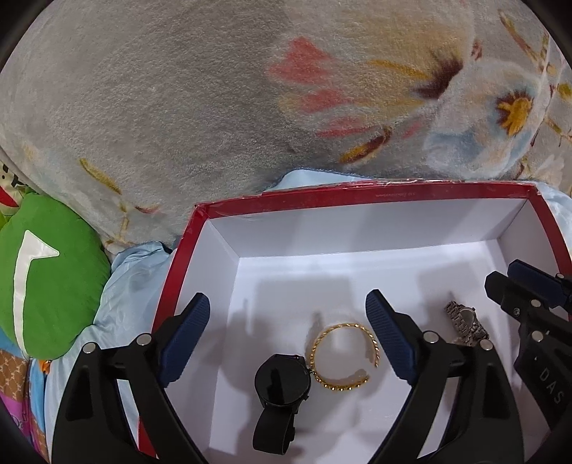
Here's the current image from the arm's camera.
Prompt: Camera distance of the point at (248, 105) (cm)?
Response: 15.1 centimeters

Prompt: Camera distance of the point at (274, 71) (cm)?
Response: 12.6 centimeters

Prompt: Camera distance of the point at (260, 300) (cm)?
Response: 20.9 centimeters

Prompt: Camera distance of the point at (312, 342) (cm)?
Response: 17.3 centimeters

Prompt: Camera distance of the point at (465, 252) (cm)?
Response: 17.5 centimeters

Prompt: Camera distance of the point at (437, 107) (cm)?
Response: 13.9 centimeters

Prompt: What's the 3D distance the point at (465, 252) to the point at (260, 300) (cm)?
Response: 22.3 centimeters

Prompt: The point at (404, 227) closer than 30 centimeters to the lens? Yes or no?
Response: yes

